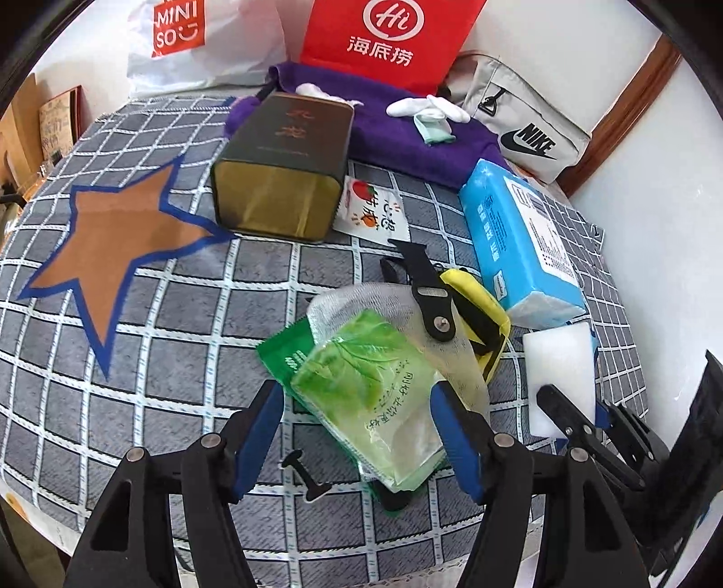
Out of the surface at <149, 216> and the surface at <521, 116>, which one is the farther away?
The surface at <521, 116> is more distant.
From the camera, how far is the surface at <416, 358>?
It's about 123 mm away.
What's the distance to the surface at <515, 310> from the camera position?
Somewhere near 189 mm.
